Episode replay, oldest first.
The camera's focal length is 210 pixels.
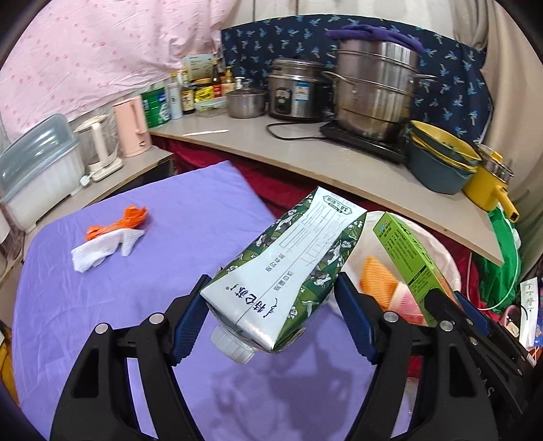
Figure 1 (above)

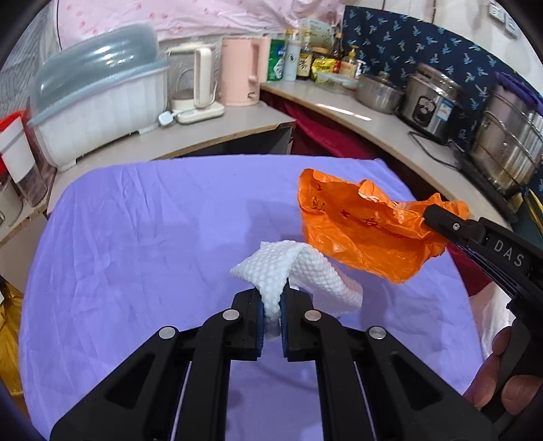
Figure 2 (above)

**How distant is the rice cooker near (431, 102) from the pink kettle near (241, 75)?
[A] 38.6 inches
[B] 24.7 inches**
[B] 24.7 inches

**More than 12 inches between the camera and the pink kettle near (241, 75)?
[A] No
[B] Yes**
[B] Yes

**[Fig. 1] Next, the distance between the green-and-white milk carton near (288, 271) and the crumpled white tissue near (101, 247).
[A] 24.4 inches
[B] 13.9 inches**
[B] 13.9 inches

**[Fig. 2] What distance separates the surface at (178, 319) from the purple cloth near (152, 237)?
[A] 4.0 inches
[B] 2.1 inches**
[A] 4.0 inches

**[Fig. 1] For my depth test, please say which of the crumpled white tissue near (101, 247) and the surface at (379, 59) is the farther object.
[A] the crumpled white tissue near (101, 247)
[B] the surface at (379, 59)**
[B] the surface at (379, 59)

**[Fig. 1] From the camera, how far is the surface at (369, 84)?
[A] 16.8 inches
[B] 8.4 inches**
[A] 16.8 inches

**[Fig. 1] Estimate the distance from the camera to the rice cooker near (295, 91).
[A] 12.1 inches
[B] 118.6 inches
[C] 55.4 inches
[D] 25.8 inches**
[D] 25.8 inches

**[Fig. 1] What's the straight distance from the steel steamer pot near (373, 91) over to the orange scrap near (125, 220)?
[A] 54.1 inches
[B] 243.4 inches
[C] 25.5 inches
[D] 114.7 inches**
[C] 25.5 inches

